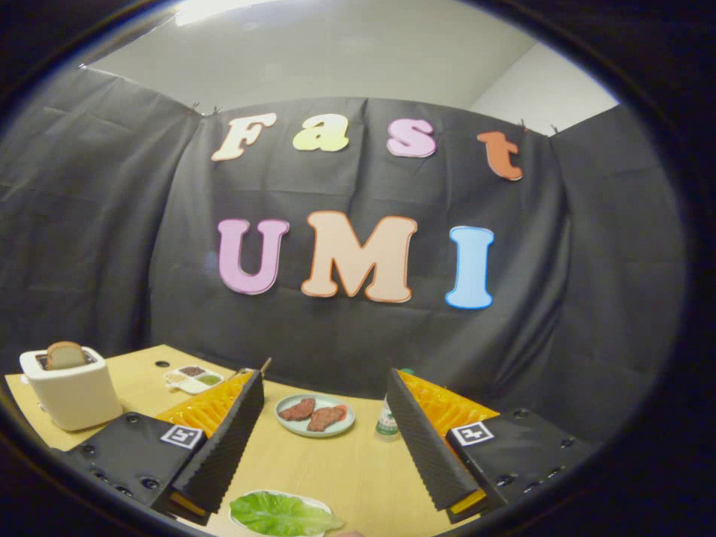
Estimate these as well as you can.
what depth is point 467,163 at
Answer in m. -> The depth is 0.837 metres.
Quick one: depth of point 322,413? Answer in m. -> Looks like 0.515 metres.
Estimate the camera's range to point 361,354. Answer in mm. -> It's about 781 millimetres away.
